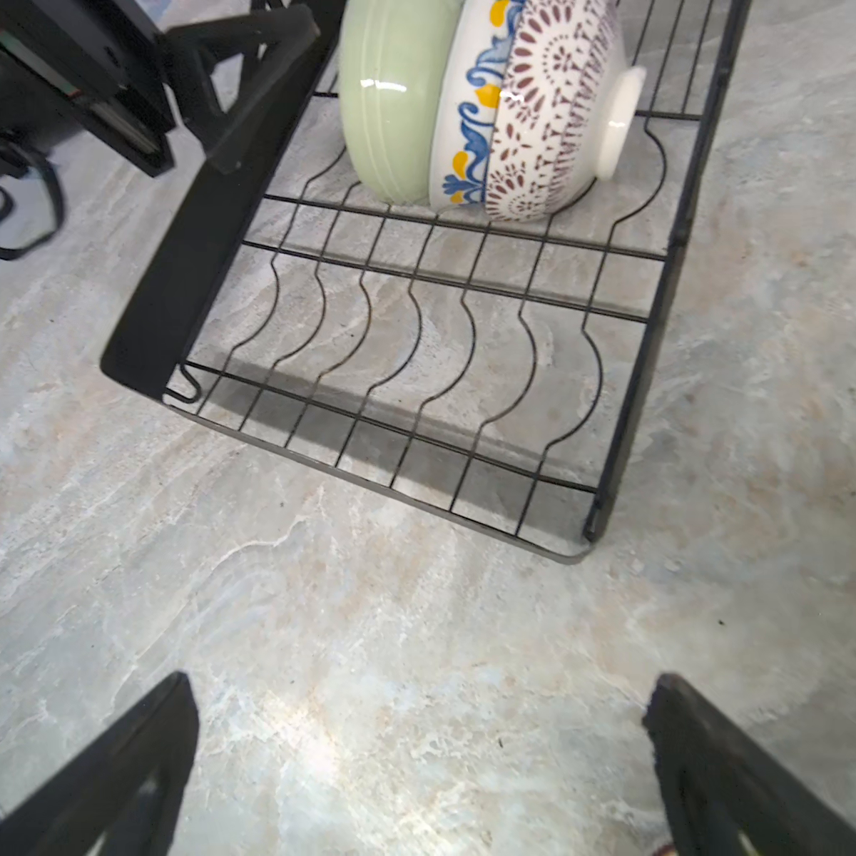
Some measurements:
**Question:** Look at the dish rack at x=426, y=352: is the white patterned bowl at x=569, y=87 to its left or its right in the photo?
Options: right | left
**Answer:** right

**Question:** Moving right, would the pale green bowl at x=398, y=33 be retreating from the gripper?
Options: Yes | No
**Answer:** No

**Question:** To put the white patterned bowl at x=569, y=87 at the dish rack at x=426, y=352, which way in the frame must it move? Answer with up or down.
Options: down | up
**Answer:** down

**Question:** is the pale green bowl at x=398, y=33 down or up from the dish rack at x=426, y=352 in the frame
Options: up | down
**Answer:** up

